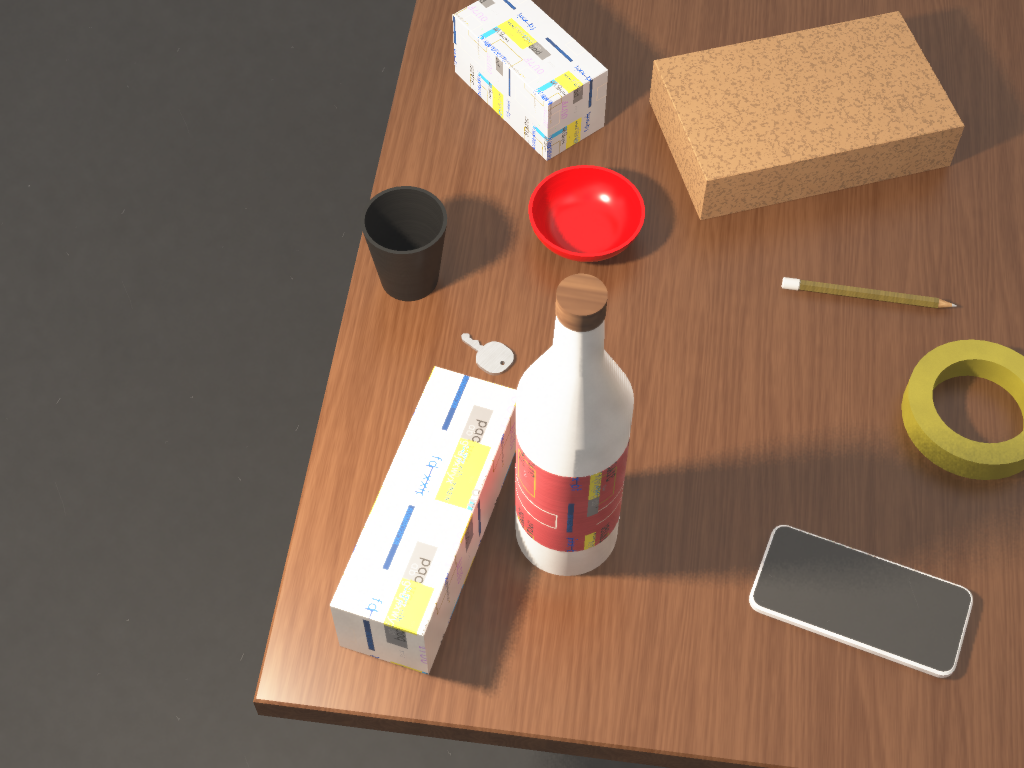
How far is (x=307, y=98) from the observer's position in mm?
2270

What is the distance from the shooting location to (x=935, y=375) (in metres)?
1.188

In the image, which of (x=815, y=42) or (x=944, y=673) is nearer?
(x=944, y=673)

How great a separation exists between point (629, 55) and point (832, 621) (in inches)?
22.66

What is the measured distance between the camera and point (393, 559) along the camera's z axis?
105.2cm

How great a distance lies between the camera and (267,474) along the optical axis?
1930mm

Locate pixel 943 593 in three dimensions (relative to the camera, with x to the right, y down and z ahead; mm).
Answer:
(312, 151, 1107)

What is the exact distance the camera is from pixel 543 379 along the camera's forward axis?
0.952 m

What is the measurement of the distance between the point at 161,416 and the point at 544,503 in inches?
41.43

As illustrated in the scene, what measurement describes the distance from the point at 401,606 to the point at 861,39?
0.666 metres

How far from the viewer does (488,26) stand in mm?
1322

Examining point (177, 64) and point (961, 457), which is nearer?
point (961, 457)

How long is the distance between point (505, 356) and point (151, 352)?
0.936 metres

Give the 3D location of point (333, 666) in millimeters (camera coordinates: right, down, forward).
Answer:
(-127, 200, 1086)

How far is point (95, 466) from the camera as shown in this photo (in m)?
1.937

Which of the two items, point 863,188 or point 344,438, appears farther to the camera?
point 863,188

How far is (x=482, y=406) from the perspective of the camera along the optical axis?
1117 mm
